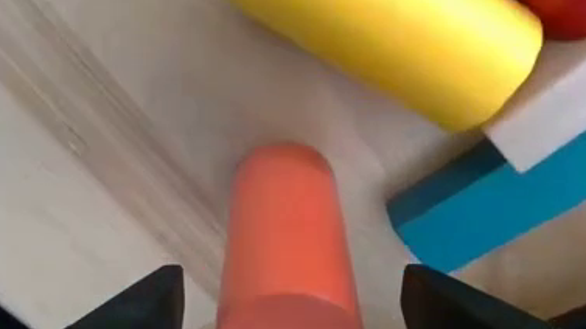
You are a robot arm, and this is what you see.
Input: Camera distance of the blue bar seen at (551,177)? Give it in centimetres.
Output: 12.7 cm.
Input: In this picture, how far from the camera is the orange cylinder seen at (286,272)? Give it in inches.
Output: 3.7 in.
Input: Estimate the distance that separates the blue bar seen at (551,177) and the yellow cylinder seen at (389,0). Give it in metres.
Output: 0.066 m.
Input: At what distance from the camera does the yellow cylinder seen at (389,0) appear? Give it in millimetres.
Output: 91 mm.
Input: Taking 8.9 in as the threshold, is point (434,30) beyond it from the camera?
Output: No.
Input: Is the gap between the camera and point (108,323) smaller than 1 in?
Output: No.
